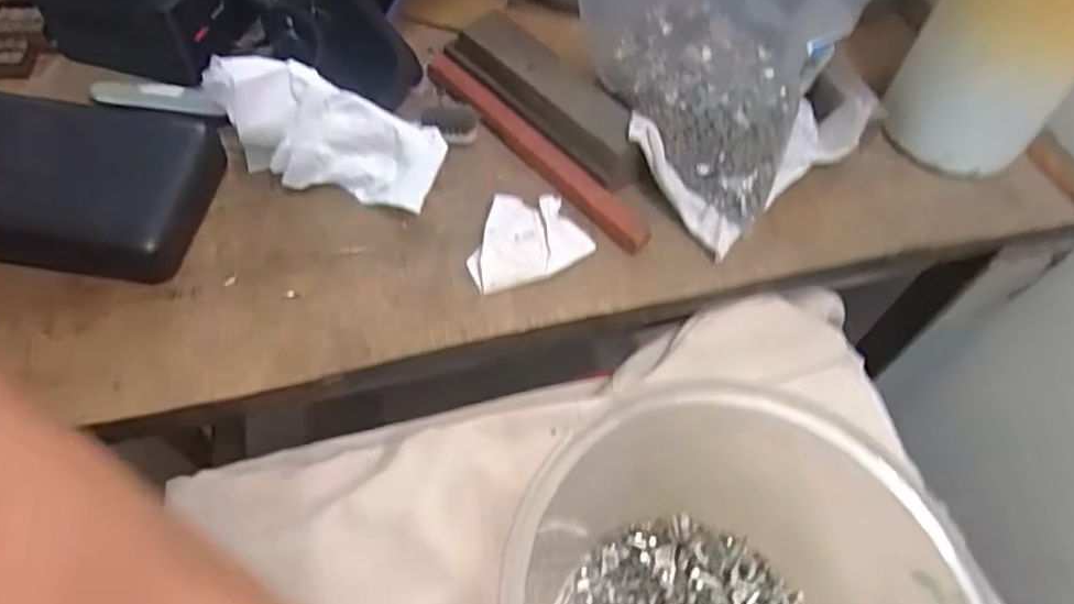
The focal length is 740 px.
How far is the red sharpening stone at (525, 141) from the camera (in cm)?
35.5
